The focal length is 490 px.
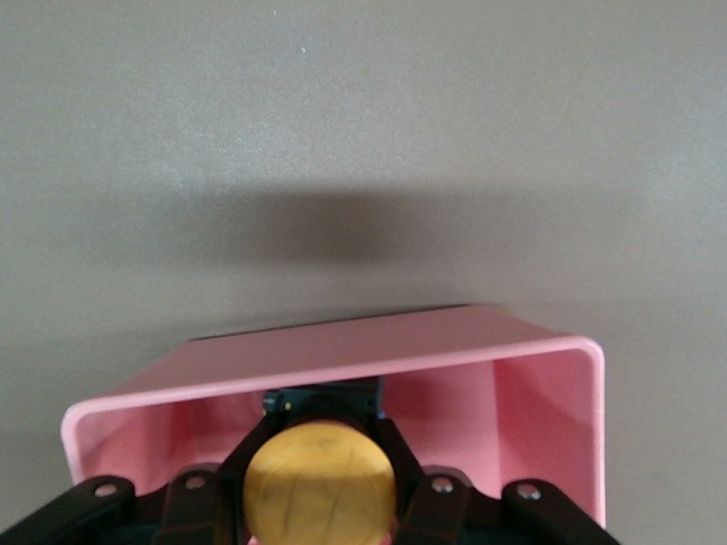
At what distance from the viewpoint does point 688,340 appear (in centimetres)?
21.6

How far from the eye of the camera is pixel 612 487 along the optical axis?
226 millimetres

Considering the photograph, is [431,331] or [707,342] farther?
[707,342]

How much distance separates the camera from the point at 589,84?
193 millimetres

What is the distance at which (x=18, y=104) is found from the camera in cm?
17.6

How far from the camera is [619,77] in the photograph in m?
0.19

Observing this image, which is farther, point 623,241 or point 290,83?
point 623,241

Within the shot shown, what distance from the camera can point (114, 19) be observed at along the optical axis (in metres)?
0.17

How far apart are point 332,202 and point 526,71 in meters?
0.09

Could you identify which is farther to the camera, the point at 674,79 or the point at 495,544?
the point at 674,79

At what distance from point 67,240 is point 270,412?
105mm

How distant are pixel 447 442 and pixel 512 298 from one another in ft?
0.22

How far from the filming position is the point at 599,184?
7.89 inches

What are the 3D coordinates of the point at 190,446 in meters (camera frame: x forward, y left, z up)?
(0.199, 0.070, -0.071)

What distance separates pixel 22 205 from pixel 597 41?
0.756ft

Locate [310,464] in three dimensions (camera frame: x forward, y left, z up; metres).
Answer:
(0.119, 0.013, -0.046)

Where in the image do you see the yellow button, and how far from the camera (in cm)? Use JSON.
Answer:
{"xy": [319, 494], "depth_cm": 11.9}

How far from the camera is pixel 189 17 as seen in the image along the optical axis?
17.6cm
